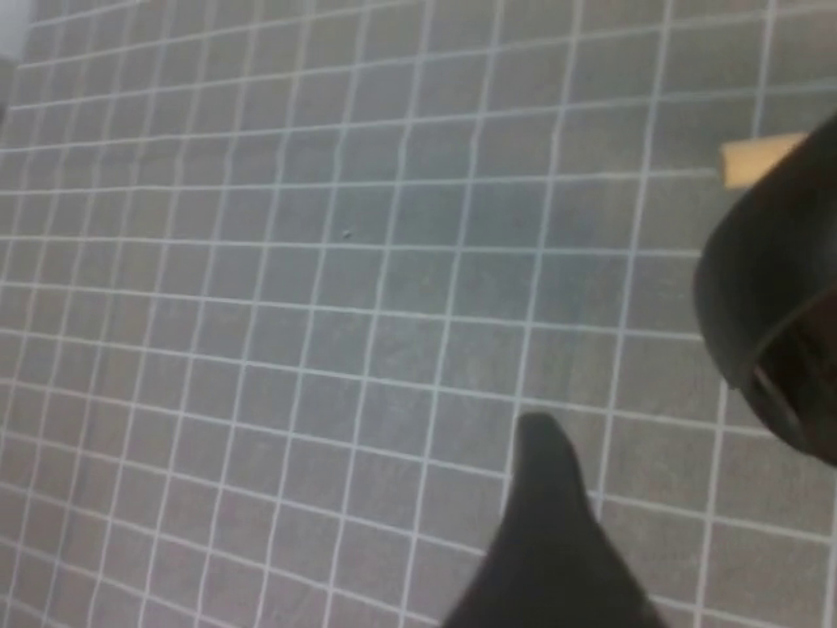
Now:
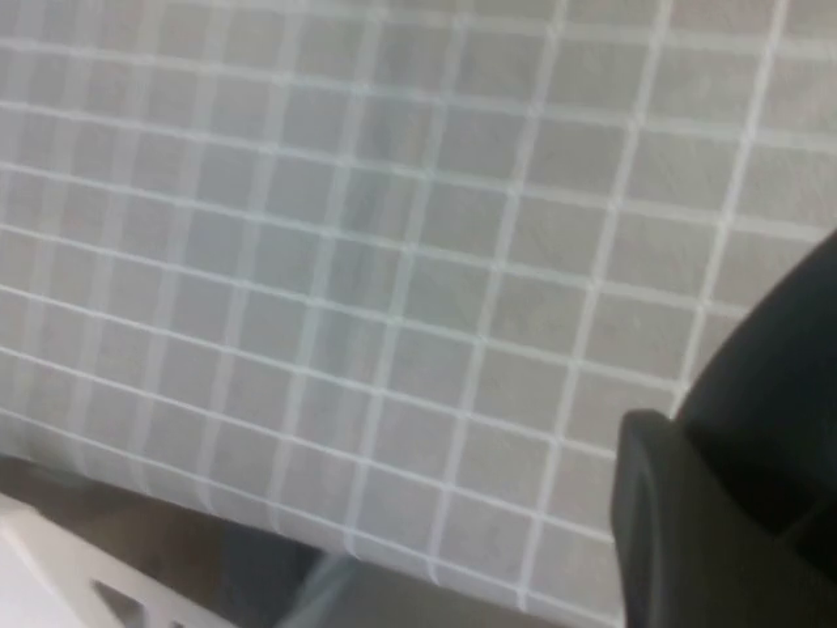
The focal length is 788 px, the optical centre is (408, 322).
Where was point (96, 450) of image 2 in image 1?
out of view
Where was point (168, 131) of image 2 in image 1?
[316, 510]
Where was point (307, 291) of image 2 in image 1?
out of view
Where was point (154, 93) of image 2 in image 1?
[305, 471]
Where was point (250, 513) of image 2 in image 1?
out of view
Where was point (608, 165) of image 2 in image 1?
[809, 592]
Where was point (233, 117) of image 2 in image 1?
[381, 500]
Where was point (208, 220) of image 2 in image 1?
[355, 610]
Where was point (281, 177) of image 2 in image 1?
[431, 569]
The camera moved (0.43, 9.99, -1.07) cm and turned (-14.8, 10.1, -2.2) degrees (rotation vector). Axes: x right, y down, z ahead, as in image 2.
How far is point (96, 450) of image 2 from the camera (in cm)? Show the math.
Same point in image 1: out of view, so can't triangulate
Depth by eye ≈ 49.3 cm
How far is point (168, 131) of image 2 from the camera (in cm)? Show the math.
Same point in image 1: (316, 510)
Lens distortion: small
With the camera's turn undone = (316, 510) rotated by (14.8, -10.1, 2.2) degrees = (171, 299)
Shift in y = 299 - 131 = 168 px
Pixels from centre = 299 - 322 = -23 px
Depth = (focal length · move down - pixels from centre · move ahead) / shift = (788 · 9.99 - (-23) · (-1.07)) / 168 = (7872.12 - 24.61) / 168 = 7847.51 / 168 = 46.7 cm
